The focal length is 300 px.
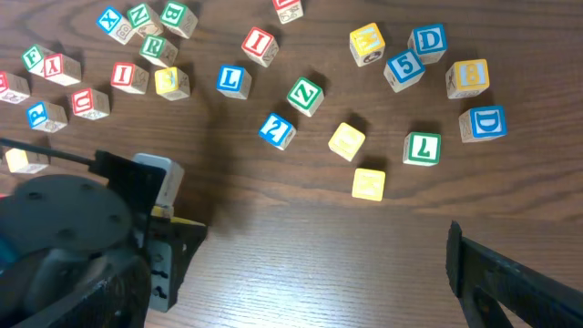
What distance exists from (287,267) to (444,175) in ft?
0.671

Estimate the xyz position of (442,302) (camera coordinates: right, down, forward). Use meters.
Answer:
(0.163, 0.149, 0.310)

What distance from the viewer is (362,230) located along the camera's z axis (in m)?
0.332

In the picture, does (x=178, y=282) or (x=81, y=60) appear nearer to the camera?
(x=178, y=282)

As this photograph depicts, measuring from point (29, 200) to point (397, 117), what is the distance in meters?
0.327

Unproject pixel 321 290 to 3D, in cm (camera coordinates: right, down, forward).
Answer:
(3.7, 14.5, 33.4)

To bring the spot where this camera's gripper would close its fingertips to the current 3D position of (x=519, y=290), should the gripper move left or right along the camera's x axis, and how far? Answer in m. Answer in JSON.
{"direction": "right", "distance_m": 0.052}

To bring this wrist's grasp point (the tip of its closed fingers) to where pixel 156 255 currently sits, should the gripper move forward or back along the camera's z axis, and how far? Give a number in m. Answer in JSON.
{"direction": "forward", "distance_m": 0.156}

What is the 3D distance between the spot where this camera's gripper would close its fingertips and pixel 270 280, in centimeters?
27.2

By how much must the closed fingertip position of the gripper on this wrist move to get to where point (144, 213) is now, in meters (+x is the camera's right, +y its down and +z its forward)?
(-0.119, 0.008, 0.150)

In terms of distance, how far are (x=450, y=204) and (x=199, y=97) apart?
12.81 inches

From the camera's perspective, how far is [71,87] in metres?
0.428

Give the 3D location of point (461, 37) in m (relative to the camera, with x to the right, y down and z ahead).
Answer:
(0.197, -0.141, 0.333)

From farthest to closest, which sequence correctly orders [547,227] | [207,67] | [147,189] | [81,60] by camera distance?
[81,60] → [207,67] → [547,227] → [147,189]

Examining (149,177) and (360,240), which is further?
(360,240)

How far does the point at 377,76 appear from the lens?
346 millimetres

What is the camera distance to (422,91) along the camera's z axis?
335mm

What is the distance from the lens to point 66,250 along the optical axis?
148 mm

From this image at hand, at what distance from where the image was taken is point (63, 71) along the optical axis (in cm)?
39.7

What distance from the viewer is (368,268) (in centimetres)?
32.7

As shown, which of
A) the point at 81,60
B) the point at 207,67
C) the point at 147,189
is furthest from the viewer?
the point at 81,60

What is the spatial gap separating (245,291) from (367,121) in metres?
0.246

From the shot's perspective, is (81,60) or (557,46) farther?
(81,60)

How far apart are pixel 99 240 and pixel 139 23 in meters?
0.322

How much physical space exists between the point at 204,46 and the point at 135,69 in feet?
0.306

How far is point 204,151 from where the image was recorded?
0.377 m

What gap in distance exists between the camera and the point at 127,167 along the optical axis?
25.6 centimetres
